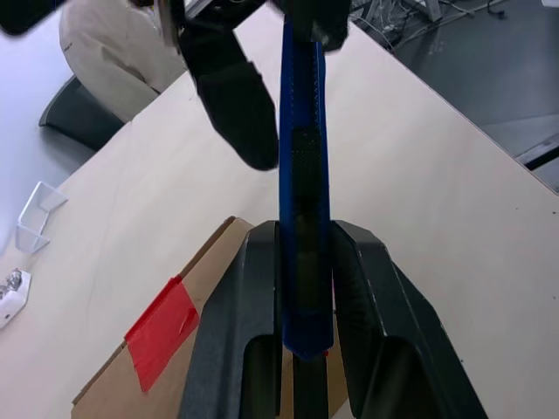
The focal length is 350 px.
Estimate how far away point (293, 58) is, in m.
0.107
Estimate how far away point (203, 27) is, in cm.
14.7
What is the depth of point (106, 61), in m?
0.913
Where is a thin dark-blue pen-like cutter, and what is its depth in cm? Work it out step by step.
Location: (302, 175)
Edge pixels: (301, 41), (307, 358)
Apparent size = √((307 - 301)² + (358 - 41)²) = 317 px
Real size ≈ 9.3 cm
Depth = focal length × real size / apparent size = 350 × 9.3 / 317 = 10.3 cm
